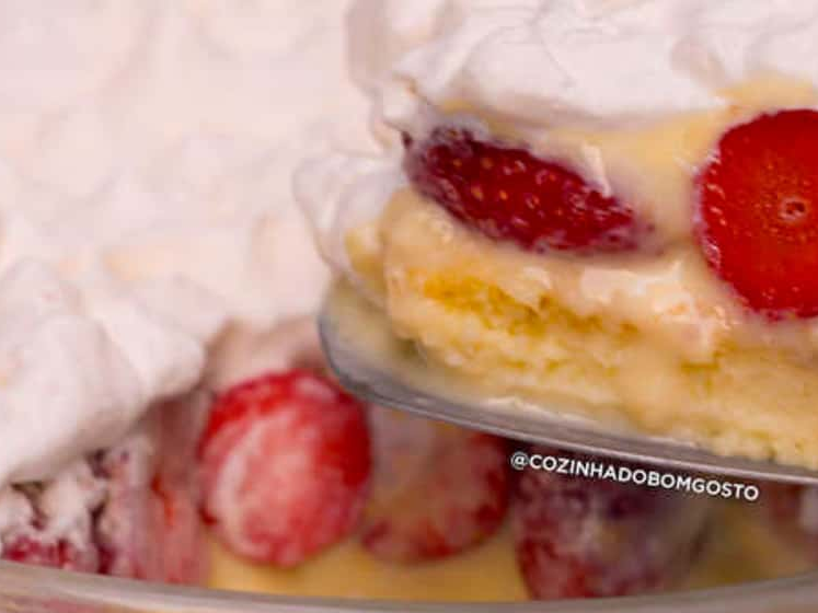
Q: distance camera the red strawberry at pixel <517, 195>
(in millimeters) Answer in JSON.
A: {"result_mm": 362}
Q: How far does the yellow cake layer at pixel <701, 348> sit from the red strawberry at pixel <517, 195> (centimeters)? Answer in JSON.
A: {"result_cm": 3}
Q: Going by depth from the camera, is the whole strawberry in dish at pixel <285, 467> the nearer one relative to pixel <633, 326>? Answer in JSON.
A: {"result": false}
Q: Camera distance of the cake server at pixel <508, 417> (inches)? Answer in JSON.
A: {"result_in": 15}
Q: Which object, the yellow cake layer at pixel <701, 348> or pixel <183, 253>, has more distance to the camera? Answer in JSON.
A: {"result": "pixel <183, 253>"}
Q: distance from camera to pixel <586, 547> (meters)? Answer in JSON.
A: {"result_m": 0.42}
